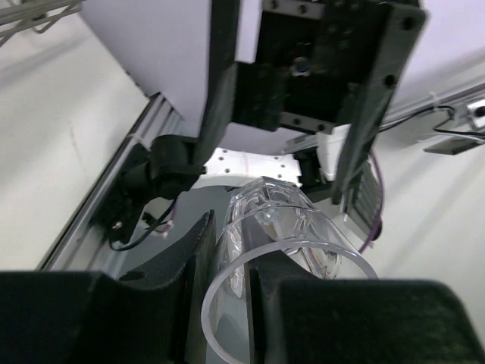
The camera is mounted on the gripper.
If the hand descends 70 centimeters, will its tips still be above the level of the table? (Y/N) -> N
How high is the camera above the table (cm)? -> 38.1
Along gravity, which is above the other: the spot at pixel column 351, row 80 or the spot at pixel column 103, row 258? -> spot at pixel column 351, row 80
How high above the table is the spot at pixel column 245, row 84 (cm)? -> 31.8
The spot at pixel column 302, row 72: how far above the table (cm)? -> 35.8
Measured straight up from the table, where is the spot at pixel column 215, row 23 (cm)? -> 32.4
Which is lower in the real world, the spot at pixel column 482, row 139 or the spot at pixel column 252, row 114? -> spot at pixel column 252, row 114
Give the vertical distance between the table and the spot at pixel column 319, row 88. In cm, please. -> 36.5
